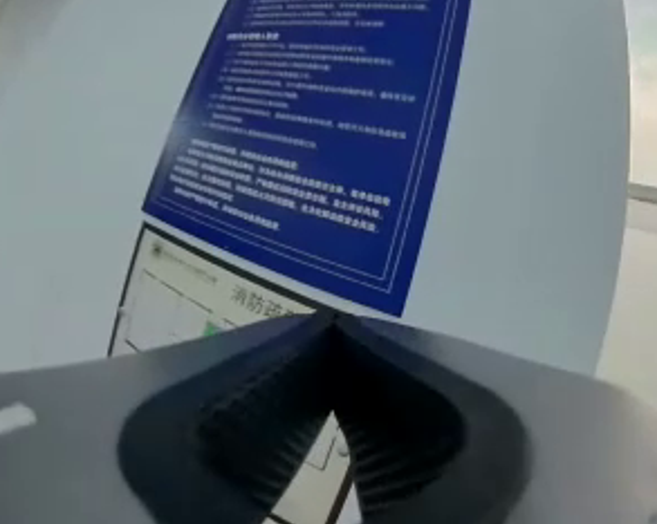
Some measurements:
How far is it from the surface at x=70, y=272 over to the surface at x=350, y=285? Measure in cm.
41.0cm
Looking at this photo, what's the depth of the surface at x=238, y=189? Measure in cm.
31.0cm
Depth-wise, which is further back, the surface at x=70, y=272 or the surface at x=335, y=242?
The surface at x=70, y=272
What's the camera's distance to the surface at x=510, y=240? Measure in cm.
22.6cm
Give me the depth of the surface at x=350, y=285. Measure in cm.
27.0cm
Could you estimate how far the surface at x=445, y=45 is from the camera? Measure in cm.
23.3cm
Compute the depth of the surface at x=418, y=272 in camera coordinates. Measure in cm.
25.1cm
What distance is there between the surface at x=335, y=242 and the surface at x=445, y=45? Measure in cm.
19.1cm
